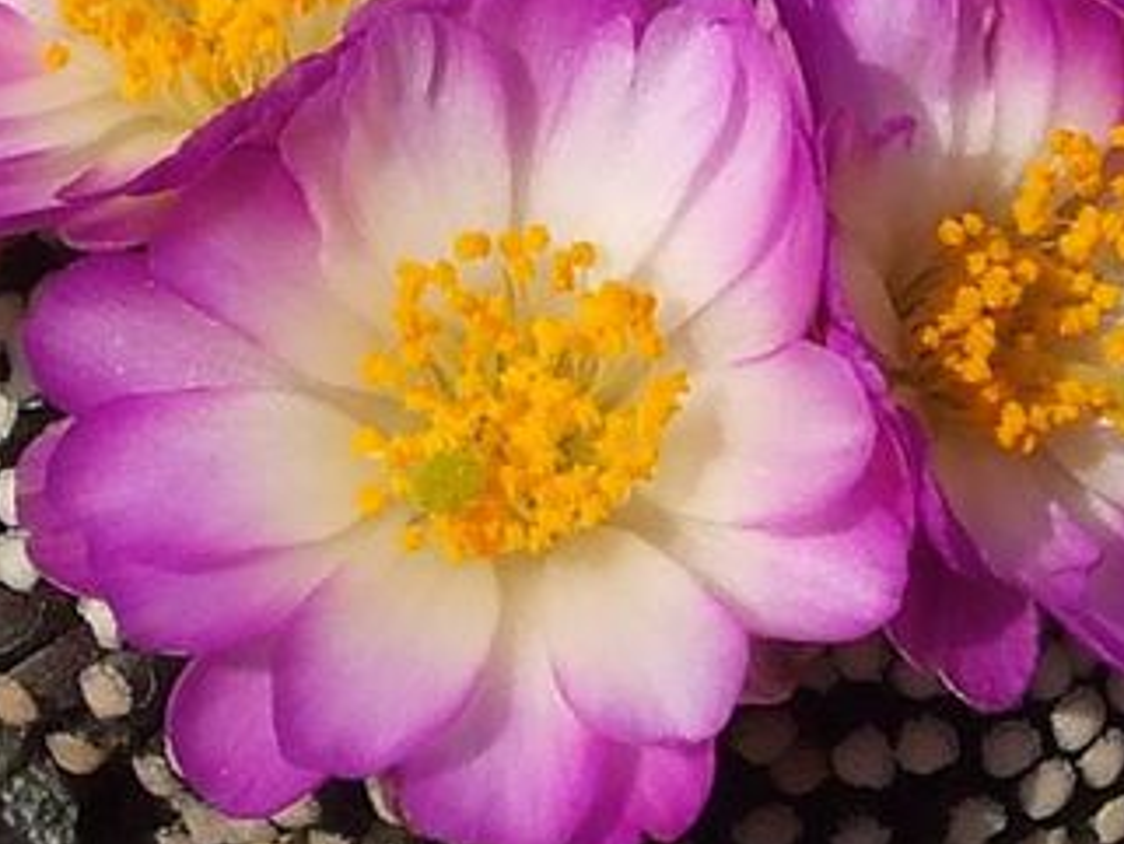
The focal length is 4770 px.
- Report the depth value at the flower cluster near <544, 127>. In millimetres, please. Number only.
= 138
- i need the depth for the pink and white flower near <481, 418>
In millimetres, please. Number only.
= 137
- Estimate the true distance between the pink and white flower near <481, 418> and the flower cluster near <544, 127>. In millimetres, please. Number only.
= 9
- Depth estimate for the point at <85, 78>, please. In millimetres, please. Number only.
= 141
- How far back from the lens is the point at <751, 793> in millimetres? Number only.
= 151
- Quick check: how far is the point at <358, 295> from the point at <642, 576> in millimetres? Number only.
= 12
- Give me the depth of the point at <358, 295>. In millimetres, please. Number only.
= 138
